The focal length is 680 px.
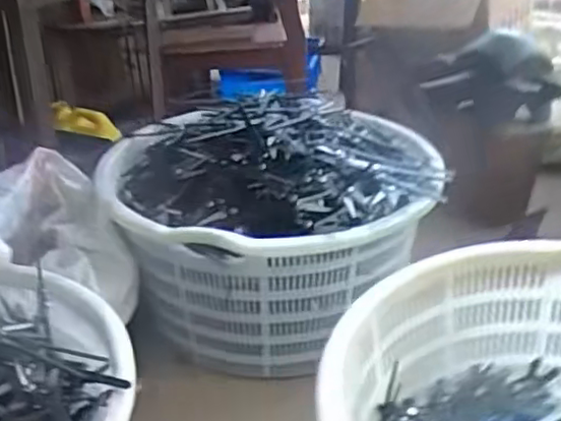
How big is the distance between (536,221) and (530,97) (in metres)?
0.32

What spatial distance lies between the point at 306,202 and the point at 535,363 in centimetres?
42.2

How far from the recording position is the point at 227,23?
6.458 feet

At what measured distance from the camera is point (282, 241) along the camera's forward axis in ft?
3.38

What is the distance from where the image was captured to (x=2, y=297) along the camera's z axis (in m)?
1.01

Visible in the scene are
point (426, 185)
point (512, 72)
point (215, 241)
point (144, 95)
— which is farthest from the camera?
point (144, 95)

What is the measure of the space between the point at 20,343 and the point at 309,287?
474 millimetres

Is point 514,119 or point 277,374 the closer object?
point 277,374

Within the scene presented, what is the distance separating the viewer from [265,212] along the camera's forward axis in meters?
1.14

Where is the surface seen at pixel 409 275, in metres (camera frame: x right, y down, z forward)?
(0.179, 0.090, 0.949)

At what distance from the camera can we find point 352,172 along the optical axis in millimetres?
1177

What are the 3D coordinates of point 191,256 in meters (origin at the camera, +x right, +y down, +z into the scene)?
(-0.145, 0.075, 1.098)

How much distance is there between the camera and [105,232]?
1.20 meters

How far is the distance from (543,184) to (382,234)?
3.807ft

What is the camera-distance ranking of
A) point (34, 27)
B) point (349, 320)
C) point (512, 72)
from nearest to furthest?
point (349, 320), point (34, 27), point (512, 72)

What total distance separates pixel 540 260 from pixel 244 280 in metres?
0.45

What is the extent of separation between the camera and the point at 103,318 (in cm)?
90.4

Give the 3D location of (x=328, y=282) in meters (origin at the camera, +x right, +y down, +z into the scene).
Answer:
(0.080, 0.118, 1.122)

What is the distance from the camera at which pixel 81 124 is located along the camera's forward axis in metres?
1.83

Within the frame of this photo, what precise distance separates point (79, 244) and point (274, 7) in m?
1.30

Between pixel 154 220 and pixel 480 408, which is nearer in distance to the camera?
pixel 480 408

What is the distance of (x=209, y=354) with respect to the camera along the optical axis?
4.035 feet

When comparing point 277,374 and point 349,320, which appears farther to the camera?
point 277,374
